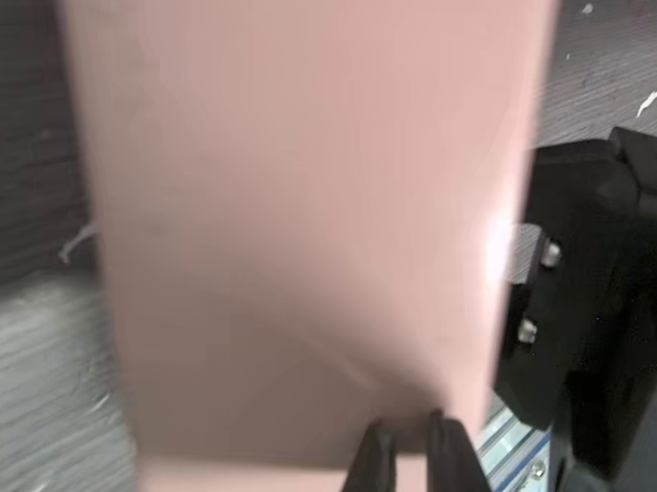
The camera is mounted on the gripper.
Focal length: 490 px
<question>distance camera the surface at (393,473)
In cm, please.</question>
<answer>approx. 8.7 centimetres</answer>
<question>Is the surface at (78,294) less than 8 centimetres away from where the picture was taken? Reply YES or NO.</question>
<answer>NO</answer>
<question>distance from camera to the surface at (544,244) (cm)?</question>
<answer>approx. 10.7 centimetres</answer>
